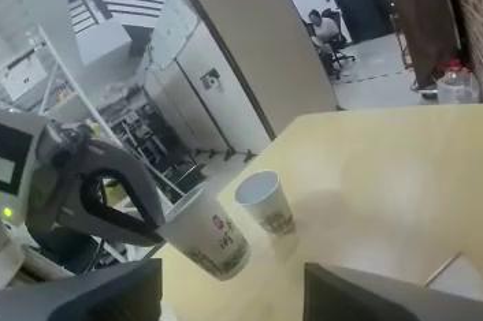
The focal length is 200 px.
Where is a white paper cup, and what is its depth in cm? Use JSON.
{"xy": [214, 238], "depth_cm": 18.0}
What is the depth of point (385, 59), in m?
2.62
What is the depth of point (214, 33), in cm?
145.8
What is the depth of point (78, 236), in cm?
159.3
